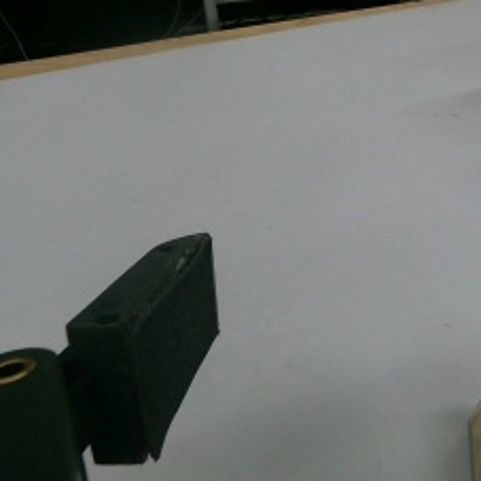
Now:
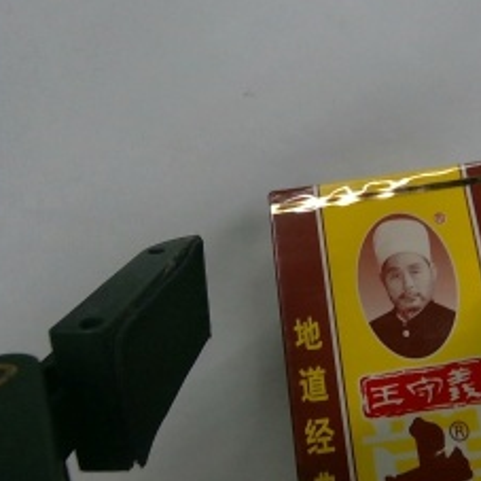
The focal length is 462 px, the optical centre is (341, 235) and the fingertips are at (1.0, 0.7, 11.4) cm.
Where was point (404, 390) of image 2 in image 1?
out of view
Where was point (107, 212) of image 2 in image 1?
[337, 378]
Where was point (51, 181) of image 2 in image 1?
[302, 345]
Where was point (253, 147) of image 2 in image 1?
[447, 360]
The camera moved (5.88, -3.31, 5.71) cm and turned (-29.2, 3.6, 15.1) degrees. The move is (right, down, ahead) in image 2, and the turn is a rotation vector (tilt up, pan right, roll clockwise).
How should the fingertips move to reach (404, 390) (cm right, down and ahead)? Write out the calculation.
Same point in image 1: out of view, so can't triangulate
Estimated depth: about 9.8 cm
Right of the camera = (x - centre x) * depth / focal length = (404 - 341) * 9.8 / 462 = 1.3 cm
Down from the camera = (y - centre y) * depth / focal length = (390 - 235) * 9.8 / 462 = 3.3 cm
Offset = (right, down, depth) - fingertips = (1.3, 3.3, 9.8) - (1.0, 0.7, 11.4) = (0.3, 2.6, -1.6) cm
Would closing now pinch that exact spot? no
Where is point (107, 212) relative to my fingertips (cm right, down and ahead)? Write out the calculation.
Same point in image 1: (337, 378)
Lens distortion: small
With the camera's turn undone = (337, 378) rotated by (29.2, -3.6, -15.1) degrees = (314, 140)
Disparity in x = 314 - 107 = 207 px
Pixels from centre = 314 - 341 = -27 px
Depth = (focal length * move right - pixels from centre * move ahead) / disparity = (462 * 5.88 - (-27) * 5.71) / 207 = (2716.56 - (-154.17)) / 207 = 2870.73 / 207 = 13.9 cm
Right of the camera = (x - centre x) * depth / focal length = (107 - 341) * 13.9 / 462 = -7.0 cm
Down from the camera = (y - centre y) * depth / focal length = (212 - 235) * 13.9 / 462 = -0.7 cm
Offset = (right, down, depth) - fingertips = (-7.0, -0.7, 13.9) - (1.0, 0.7, 11.4) = (-8.0, -1.4, 2.5) cm
Would closing now pinch that exact spot? no
